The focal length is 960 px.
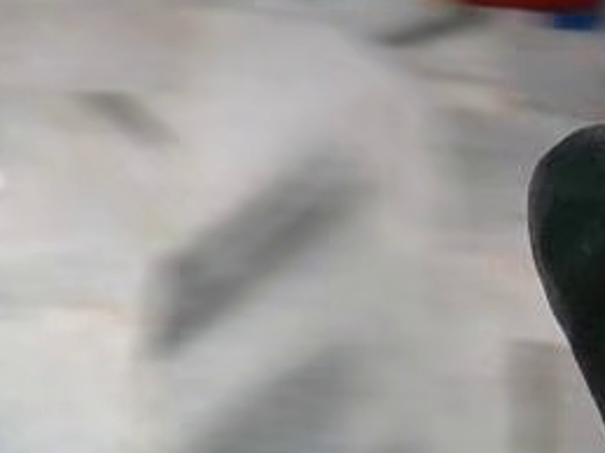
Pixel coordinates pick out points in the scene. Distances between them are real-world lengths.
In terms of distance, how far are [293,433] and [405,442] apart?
0.350 feet

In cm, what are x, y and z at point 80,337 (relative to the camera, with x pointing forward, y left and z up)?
(93.9, 22.0, -11.0)

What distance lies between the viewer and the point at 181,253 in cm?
102.5

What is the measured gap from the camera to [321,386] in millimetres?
958

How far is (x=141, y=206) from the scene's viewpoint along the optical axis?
1055mm

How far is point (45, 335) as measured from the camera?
3.063ft

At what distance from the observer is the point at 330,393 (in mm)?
955

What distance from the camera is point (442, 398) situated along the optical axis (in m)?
0.97

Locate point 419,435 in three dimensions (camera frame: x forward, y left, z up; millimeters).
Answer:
(949, -107, -196)

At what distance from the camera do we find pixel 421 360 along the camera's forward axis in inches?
39.26

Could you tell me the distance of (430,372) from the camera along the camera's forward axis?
3.253ft

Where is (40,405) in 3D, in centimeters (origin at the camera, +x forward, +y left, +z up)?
(89.0, 24.5, -16.7)

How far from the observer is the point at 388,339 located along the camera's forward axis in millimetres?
1005

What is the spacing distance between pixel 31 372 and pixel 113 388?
0.08m
